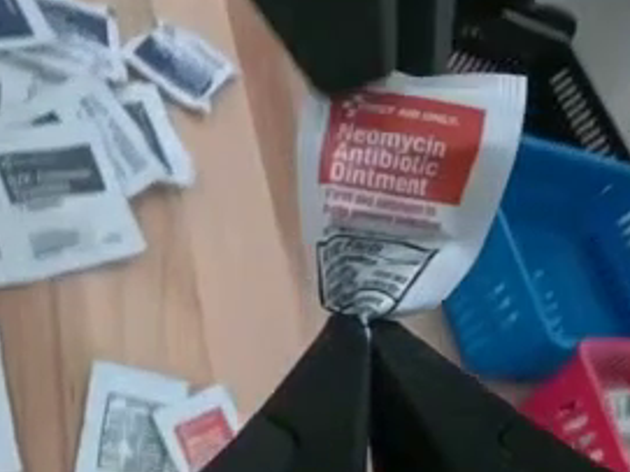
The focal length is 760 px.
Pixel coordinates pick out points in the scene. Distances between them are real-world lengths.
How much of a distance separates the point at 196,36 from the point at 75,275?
0.157 m

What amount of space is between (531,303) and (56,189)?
18.8 centimetres

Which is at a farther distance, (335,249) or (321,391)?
(335,249)

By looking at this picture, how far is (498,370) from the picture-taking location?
1.103ft

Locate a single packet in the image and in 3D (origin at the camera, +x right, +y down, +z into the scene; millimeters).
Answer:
(407,173), at (14, -9, 112)

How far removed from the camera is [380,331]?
102 mm

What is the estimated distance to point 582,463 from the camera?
66 millimetres

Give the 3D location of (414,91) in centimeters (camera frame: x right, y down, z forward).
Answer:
(1.5, -2.2, 11.3)

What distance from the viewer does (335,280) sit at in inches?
4.41

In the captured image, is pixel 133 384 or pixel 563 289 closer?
pixel 133 384

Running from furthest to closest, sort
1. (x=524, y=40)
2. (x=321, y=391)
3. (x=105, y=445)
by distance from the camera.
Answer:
(x=524, y=40) > (x=105, y=445) > (x=321, y=391)

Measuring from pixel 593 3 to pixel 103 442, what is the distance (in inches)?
145.75

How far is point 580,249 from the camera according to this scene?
0.448 m

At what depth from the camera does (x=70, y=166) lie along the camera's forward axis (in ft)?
0.906

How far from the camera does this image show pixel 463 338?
34.6 centimetres

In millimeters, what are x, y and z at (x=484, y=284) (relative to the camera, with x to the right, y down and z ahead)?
(74, 21, 331)

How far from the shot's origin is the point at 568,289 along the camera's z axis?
421mm

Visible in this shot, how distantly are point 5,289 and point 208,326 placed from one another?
7.3 cm
